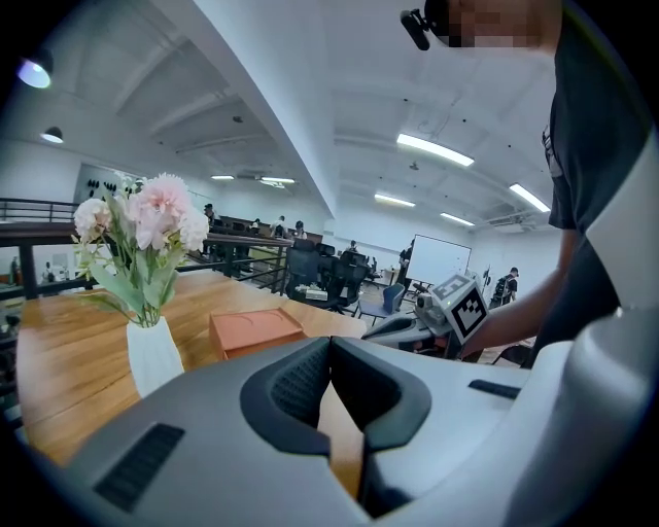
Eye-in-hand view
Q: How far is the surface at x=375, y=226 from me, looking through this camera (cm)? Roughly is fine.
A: 552cm or so.
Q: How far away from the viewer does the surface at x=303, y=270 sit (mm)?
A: Approximately 2116mm.
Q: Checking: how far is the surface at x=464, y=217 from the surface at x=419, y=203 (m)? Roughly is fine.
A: Close to 2.01m.
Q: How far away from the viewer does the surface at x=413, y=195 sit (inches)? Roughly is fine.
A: Somewhere near 185in.
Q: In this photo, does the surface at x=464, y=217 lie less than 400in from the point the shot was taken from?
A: Yes
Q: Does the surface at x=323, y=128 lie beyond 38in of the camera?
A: Yes
